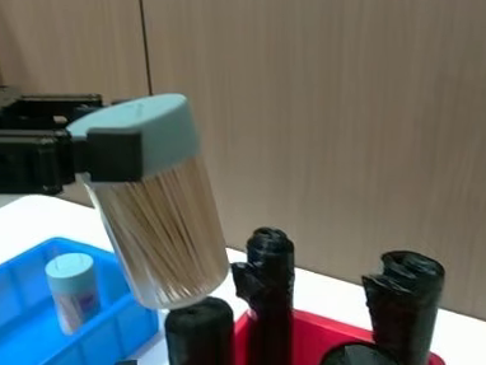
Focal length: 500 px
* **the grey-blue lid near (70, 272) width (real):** 0.046 m.
